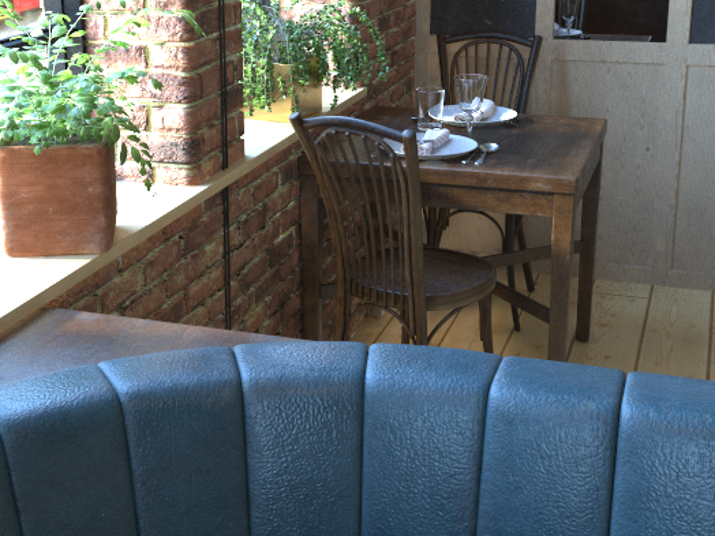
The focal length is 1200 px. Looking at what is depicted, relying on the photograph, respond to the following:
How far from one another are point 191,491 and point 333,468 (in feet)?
0.65

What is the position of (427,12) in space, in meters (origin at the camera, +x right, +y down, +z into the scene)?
(0.25, -0.93, 4.37)

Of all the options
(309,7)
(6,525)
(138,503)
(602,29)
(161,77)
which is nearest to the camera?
(6,525)

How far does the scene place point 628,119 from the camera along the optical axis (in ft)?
14.1

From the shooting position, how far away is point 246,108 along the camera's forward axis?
3.28m

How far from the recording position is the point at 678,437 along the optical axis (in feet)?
5.17

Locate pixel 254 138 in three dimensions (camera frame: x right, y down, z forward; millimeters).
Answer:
(-265, -333, 3063)

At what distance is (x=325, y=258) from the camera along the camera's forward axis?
142 inches

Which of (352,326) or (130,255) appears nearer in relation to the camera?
(130,255)

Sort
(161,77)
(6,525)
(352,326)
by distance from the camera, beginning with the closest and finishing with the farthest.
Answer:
(6,525) → (161,77) → (352,326)

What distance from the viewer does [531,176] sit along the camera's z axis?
3.09m

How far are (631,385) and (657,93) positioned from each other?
2.78 m

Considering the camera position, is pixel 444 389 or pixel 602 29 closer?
pixel 444 389

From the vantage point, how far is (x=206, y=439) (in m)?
1.65

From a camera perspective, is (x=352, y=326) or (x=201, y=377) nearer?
(x=201, y=377)

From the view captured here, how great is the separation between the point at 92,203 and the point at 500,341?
2067 mm

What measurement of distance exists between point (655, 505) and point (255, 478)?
0.53 metres

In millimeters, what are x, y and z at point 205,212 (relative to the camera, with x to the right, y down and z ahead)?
(-343, -126, 2688)

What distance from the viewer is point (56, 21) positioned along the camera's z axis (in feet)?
7.20

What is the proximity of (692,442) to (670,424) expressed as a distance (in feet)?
0.11

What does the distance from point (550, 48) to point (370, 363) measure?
2.81 meters

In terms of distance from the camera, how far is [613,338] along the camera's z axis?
3.97 metres

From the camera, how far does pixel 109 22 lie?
2.54 metres
